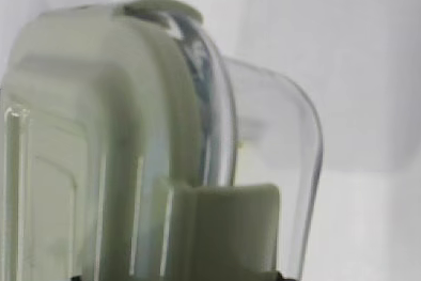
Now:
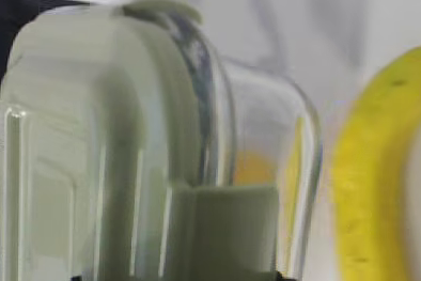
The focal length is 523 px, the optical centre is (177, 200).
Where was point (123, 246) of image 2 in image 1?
moved
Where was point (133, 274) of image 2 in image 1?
moved
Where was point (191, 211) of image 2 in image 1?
moved
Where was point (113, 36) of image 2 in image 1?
moved
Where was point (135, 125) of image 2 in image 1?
moved
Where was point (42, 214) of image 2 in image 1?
moved
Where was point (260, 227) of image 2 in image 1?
moved
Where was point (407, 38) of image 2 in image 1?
hidden
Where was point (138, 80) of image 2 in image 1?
moved
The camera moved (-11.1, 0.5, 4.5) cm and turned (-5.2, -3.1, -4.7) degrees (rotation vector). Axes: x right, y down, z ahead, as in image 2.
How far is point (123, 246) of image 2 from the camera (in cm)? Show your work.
Match in image 1: it moved, so can't triangulate
Depth by eye: about 10.4 cm
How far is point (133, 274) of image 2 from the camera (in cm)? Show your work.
Match in image 1: it moved, so can't triangulate
Depth by eye: about 10.3 cm
